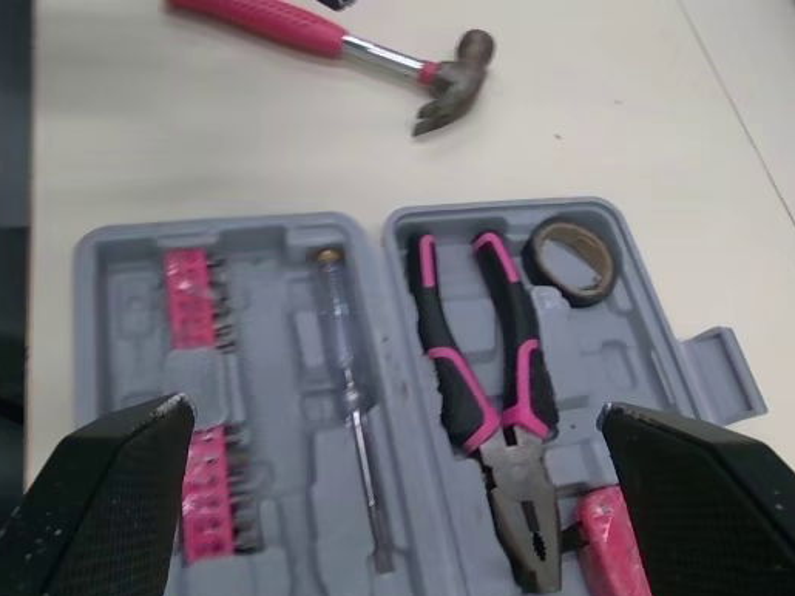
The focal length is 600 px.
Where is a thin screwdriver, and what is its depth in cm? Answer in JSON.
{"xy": [332, 297], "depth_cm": 25.5}
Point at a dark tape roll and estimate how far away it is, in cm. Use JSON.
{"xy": [576, 238], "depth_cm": 28.7}
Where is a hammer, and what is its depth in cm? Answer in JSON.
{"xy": [453, 84], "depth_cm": 31.4}
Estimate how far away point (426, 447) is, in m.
0.23
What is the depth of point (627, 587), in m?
0.22
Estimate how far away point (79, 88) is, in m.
0.30
